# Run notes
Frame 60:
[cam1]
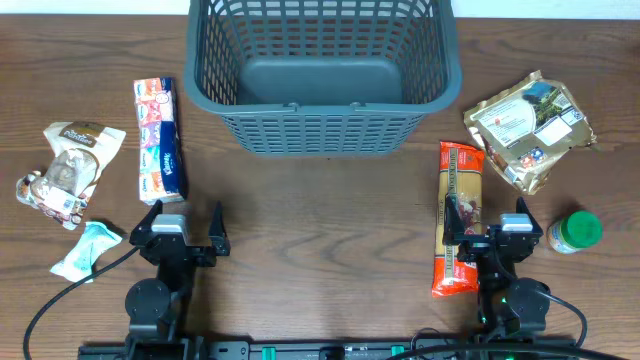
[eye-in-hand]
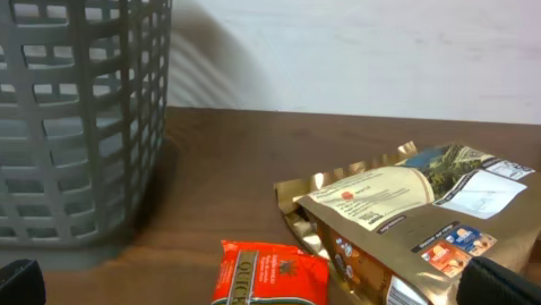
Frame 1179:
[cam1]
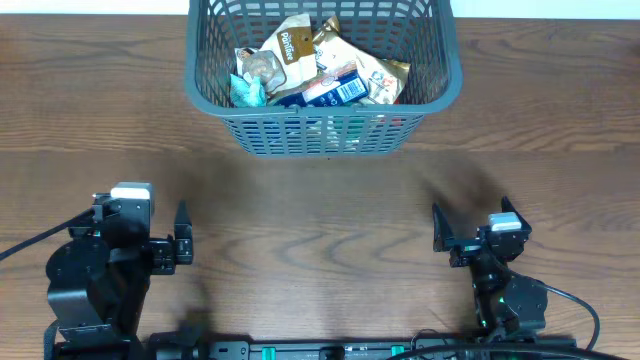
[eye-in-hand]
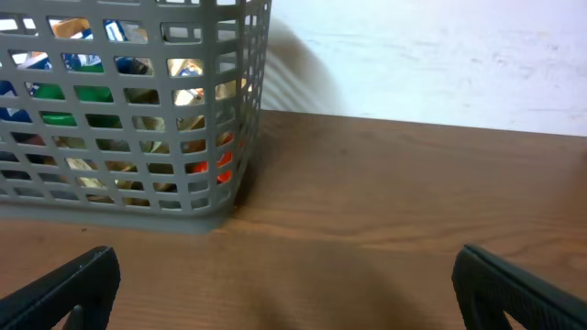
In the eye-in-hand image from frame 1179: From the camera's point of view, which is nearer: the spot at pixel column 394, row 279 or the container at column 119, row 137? the container at column 119, row 137
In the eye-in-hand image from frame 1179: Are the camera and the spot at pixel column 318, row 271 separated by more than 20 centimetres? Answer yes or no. yes
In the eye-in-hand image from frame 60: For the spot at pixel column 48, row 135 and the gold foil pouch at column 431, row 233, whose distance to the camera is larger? the gold foil pouch at column 431, row 233
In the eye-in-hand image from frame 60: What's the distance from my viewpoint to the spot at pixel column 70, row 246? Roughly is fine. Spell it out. twenty-eight centimetres
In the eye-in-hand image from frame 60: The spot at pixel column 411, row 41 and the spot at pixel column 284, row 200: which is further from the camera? the spot at pixel column 411, row 41
